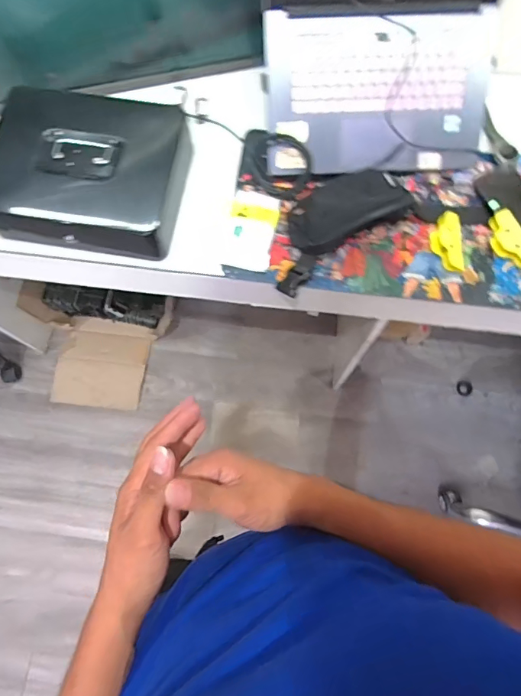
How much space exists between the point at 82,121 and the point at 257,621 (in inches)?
28.12

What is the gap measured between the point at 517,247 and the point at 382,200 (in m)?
0.227

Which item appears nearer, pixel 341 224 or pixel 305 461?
pixel 341 224

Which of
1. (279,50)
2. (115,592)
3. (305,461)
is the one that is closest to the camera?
(115,592)

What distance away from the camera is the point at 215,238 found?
28.82 inches

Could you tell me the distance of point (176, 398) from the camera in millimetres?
1426

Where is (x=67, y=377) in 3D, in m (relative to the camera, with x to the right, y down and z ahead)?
(-0.621, 0.095, 1.419)

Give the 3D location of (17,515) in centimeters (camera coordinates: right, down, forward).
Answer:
(-70.2, 48.3, 127.6)

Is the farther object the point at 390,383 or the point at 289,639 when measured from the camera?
the point at 390,383

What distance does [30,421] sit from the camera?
54.46 inches

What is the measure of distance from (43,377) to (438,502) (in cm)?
129.6

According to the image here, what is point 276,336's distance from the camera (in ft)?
4.899

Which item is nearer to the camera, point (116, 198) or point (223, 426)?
point (116, 198)

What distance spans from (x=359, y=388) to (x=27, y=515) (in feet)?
3.488

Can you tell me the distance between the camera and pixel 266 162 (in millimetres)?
733

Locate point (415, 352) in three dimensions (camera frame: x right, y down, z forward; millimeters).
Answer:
(512, 16, 1452)

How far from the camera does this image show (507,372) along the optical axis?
1.443 meters

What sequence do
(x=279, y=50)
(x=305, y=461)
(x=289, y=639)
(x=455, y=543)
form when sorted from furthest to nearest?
(x=305, y=461) → (x=279, y=50) → (x=455, y=543) → (x=289, y=639)

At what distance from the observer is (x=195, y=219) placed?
0.741 meters

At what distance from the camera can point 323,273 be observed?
715 millimetres

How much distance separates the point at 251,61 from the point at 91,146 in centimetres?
36.4

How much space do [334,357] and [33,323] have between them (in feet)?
3.125

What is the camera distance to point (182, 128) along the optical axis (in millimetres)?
703
